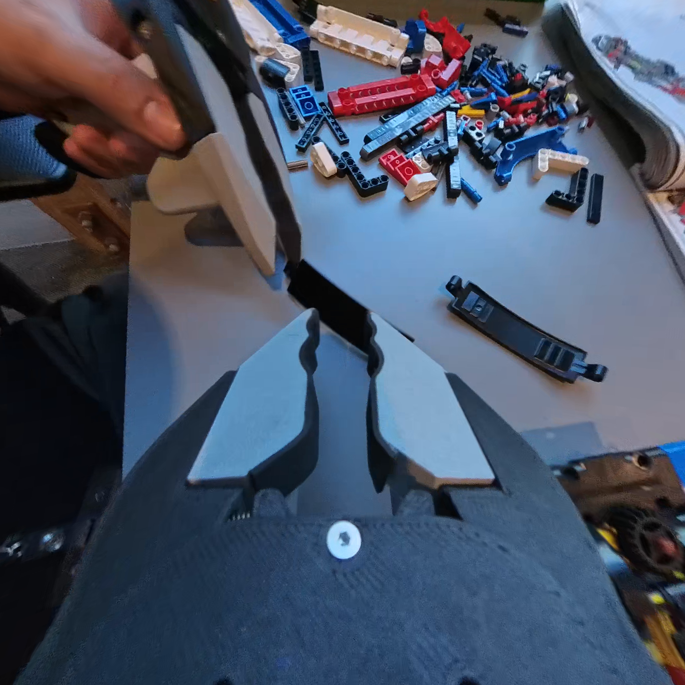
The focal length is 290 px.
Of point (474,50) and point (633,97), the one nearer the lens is point (633,97).
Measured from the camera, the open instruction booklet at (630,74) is 9.3 inches away.
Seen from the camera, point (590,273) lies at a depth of 7.9 inches.
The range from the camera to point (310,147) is 9.0 inches.
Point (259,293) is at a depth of 7.4 inches.
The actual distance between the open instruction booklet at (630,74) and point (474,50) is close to 5.1 inches.
